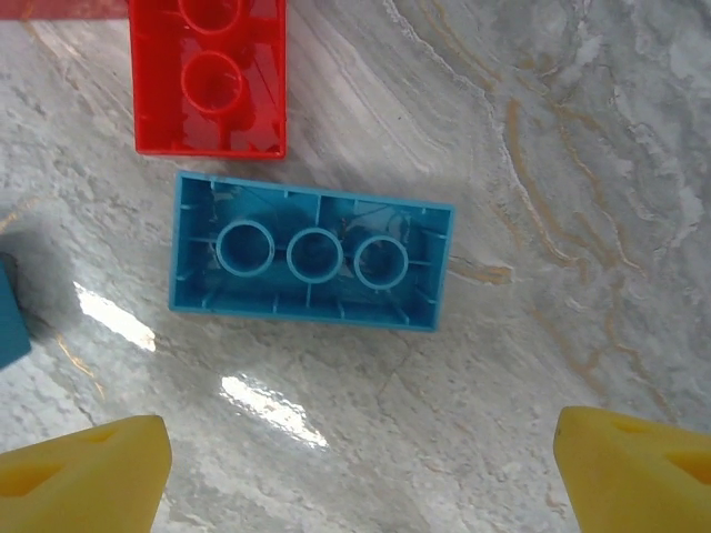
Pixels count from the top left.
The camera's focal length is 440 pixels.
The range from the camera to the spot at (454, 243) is 13cm.
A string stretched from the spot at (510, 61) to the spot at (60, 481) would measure 14cm.
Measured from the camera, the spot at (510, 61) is 12cm away.
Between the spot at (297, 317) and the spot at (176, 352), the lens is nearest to the spot at (297, 317).
